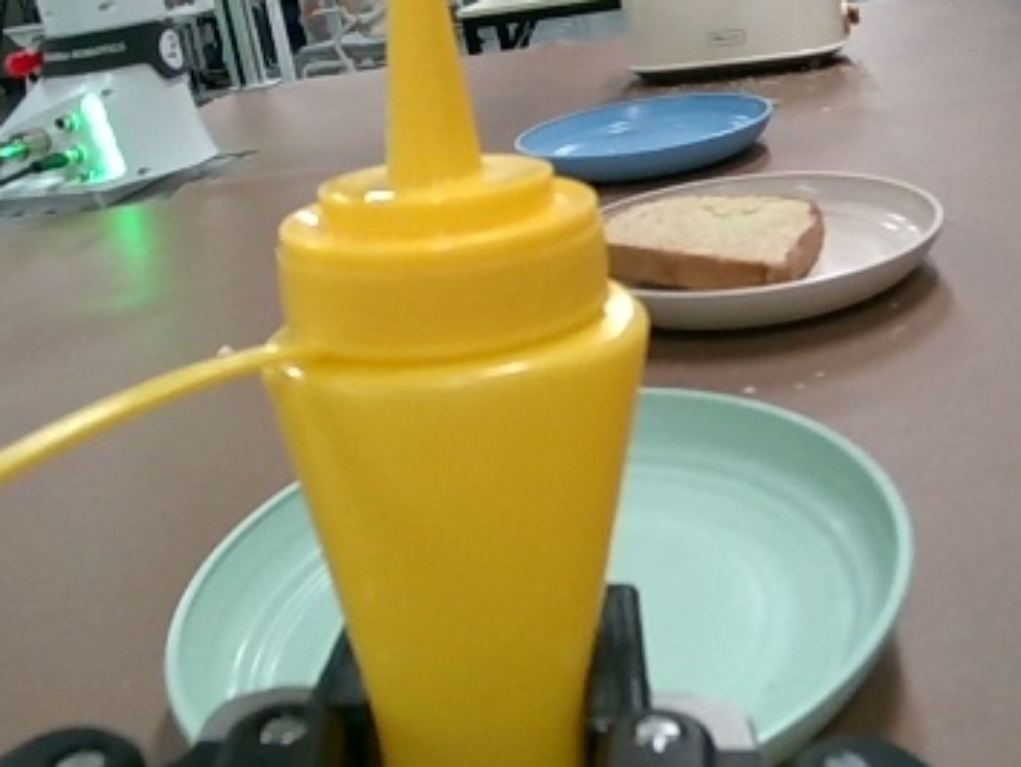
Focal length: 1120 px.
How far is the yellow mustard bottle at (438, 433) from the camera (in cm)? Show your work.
Actual span ≈ 3.5 cm
Endpoints: (280, 415), (622, 454)
Apparent span = √((622 − 280)² + (454 − 415)²) = 344 px
Depth = focal length × actual span ÷ apparent span = 1120 × 3.5 ÷ 344 = 11.4 cm
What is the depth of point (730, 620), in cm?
29.9
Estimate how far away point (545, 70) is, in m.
1.392
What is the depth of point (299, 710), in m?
0.120
